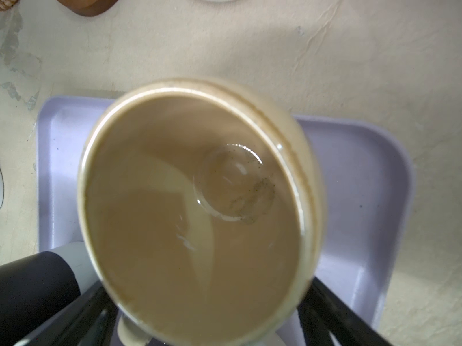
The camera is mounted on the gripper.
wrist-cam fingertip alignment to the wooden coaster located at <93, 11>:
107 mm left, 131 mm up
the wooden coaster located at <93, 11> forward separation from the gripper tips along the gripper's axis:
156 mm
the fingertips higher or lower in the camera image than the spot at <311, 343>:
higher
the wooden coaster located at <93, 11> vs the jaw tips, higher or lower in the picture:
higher
